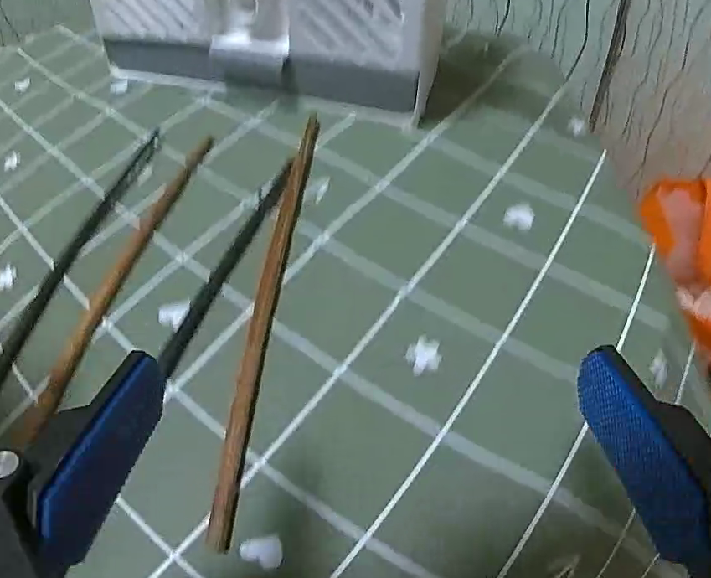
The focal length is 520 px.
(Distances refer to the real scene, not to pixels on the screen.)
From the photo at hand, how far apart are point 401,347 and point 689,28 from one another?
58.7cm

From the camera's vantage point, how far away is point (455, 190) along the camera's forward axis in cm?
27.2

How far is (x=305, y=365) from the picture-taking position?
0.21m

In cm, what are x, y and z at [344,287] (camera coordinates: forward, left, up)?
(23.5, 0.5, 0.1)

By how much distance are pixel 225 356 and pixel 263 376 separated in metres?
0.02

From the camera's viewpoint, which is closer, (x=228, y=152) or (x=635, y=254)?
(x=635, y=254)

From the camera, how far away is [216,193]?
270mm

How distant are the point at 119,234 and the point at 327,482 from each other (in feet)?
0.54

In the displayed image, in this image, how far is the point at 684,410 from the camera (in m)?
0.08

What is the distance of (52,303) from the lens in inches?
8.92

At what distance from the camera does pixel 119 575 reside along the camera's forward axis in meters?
0.16

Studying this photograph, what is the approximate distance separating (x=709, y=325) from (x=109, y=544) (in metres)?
0.53

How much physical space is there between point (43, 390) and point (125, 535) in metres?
0.08

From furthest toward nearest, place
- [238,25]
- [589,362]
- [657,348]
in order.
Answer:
[238,25], [657,348], [589,362]

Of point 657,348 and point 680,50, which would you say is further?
point 680,50

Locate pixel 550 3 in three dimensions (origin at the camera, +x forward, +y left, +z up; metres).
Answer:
(0.578, -0.264, 0.375)

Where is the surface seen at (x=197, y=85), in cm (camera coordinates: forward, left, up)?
(32.5, 11.1, 13.8)

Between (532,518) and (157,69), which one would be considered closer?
(532,518)

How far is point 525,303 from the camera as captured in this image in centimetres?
22.8

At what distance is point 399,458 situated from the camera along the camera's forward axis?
189 millimetres

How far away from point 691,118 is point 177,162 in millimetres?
650

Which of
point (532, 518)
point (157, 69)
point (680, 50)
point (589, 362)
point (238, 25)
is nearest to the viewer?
point (589, 362)

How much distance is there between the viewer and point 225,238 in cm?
25.1
